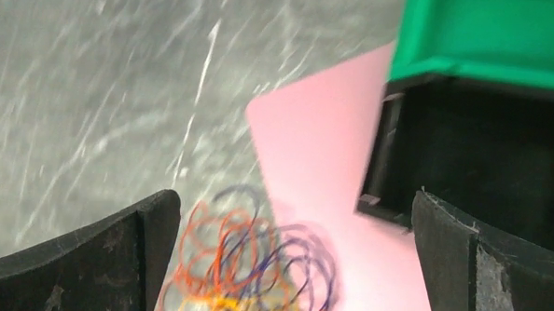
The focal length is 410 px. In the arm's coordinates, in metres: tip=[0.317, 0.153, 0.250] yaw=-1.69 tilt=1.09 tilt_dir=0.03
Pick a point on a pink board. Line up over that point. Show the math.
Pink board: at (312, 120)
Going straight down, the gripper lands at: (370, 217)
Error right in the image ≈ -0.061 m
Error up in the image ≈ 0.098 m
Image right, in the arm's axes = (cos(yaw), sin(yaw)) = (cos(-1.69), sin(-1.69)) = (-0.119, -0.993)
Image up, in the arm's axes = (-sin(yaw), cos(yaw)) = (0.993, -0.119)
Move = error right * image right + error up * image up = -0.061 * (-0.119, -0.993) + 0.098 * (0.993, -0.119) = (0.105, 0.049) m
New position = tip + move = (0.317, 0.153) + (0.105, 0.049) = (0.422, 0.202) m
Length of the move = sqrt(0.105^2 + 0.049^2) = 0.116 m
Lined up before the move (within 0.02 m)? 0.116 >= 0.02, so no
